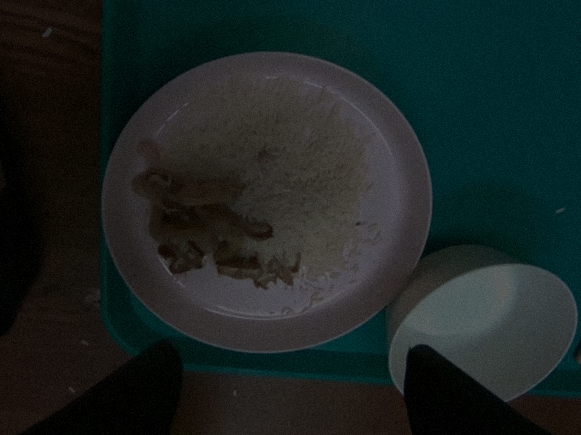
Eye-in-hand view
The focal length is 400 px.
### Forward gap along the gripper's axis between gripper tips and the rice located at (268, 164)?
13.8 cm

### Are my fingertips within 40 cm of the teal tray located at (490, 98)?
yes

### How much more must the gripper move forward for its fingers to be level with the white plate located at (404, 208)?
14.8 cm

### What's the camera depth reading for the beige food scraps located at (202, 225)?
21.9 cm

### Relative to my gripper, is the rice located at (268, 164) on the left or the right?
left

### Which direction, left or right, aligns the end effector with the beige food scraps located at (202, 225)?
left

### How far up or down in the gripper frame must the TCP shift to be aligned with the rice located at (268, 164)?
up 0.4 cm

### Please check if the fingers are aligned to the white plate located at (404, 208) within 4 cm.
no

